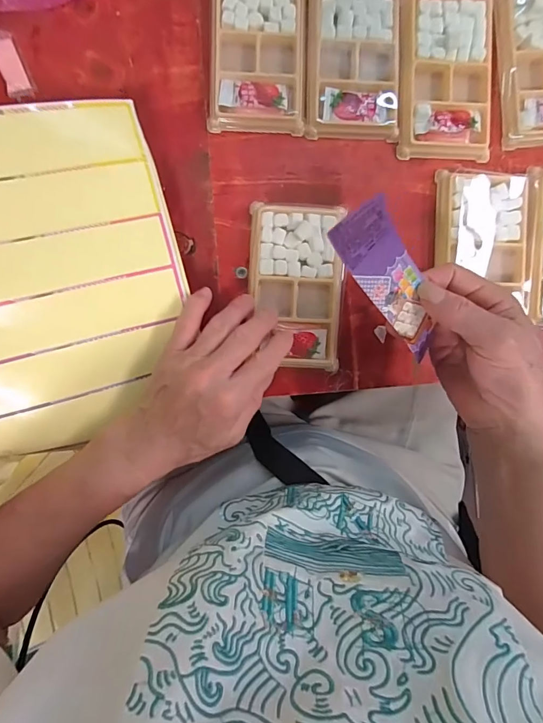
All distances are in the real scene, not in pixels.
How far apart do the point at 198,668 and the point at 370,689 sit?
79 mm

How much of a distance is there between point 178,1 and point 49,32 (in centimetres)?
11.0

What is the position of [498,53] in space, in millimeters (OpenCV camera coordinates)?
(196, -266, 352)

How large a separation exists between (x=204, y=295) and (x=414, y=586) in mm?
236

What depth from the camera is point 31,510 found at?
29.7cm

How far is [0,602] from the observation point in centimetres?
29.3

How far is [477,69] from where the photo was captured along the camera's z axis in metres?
0.349

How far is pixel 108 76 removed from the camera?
1.109 feet

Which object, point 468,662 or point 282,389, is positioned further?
point 282,389

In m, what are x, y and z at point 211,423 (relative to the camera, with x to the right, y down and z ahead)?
(-0.042, 0.043, 0.290)

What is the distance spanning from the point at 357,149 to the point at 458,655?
35.7cm

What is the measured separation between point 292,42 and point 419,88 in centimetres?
11.7

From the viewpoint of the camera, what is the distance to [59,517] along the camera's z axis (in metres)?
0.292

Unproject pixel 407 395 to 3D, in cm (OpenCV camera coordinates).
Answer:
(16.1, 3.9, 49.7)

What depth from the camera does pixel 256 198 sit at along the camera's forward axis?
0.350 metres

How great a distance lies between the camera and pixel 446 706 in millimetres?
186

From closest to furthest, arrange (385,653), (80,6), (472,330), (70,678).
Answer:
(70,678)
(385,653)
(472,330)
(80,6)

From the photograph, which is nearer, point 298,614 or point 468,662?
point 468,662

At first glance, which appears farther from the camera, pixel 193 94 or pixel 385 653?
pixel 193 94

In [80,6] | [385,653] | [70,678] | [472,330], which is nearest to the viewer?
[70,678]

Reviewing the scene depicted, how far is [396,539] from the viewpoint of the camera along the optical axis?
307mm

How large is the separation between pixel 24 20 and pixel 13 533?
1.332ft

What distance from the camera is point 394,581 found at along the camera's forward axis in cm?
24.5
